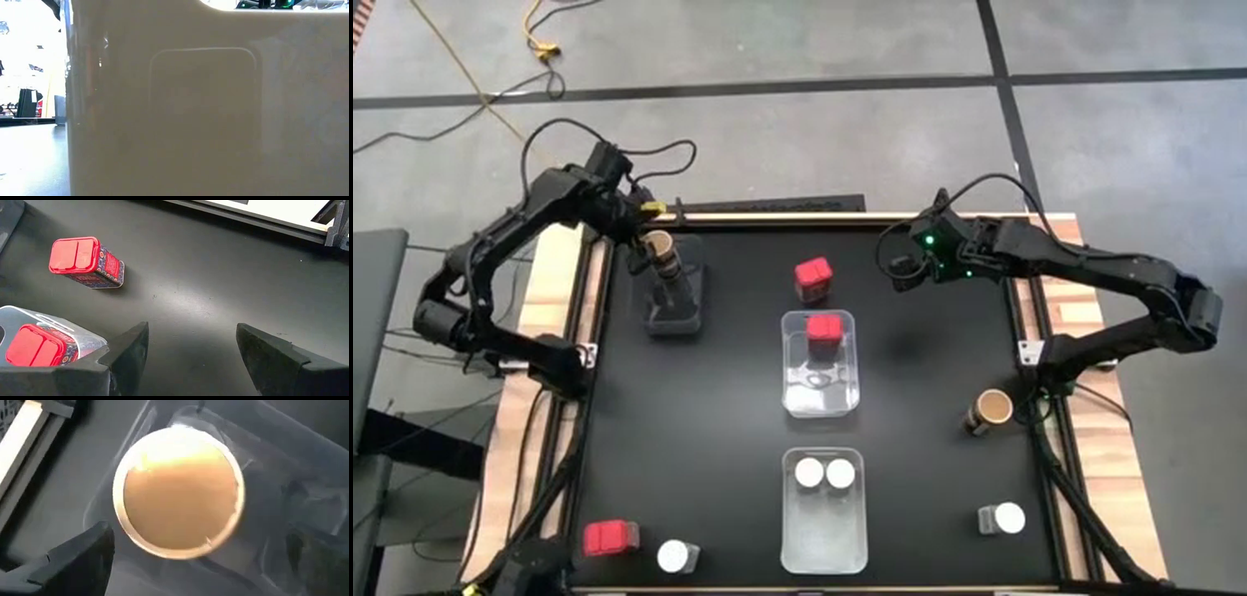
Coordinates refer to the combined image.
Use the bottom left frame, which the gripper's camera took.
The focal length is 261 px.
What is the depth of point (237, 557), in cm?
23.8
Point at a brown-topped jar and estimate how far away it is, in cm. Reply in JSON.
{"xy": [179, 492], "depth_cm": 11.7}
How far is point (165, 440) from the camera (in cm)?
11.7
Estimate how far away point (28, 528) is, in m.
0.231
